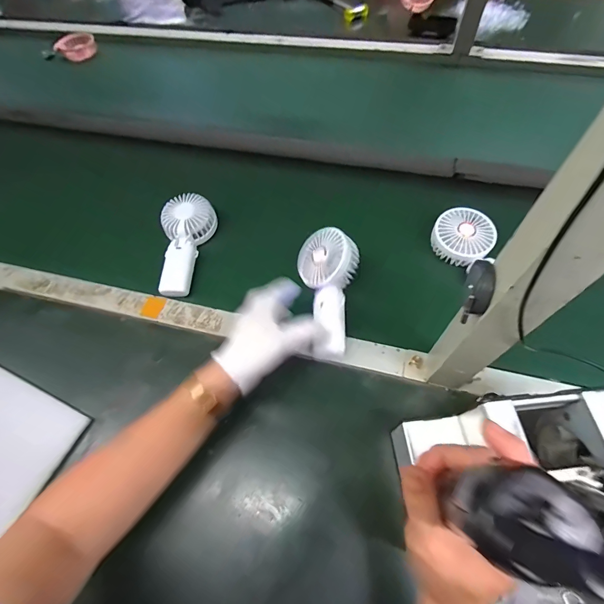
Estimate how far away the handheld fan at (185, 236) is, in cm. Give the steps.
Edge pixels: (187, 193), (184, 297)
Actual span ≈ 17.6 cm
Span in pixels = √((187 − 184)² + (297 − 193)²) = 104 px
Focal length ≈ 350 px
Depth = focal length × actual span ÷ span in pixels = 350 × 17.6 ÷ 104 = 59.2 cm
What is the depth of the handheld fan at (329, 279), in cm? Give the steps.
Edge pixels: (334, 227), (314, 356)
Actual span ≈ 18.2 cm
Span in pixels = √((334 − 314)² + (356 − 227)²) = 131 px
Depth = focal length × actual span ÷ span in pixels = 350 × 18.2 ÷ 131 = 48.6 cm
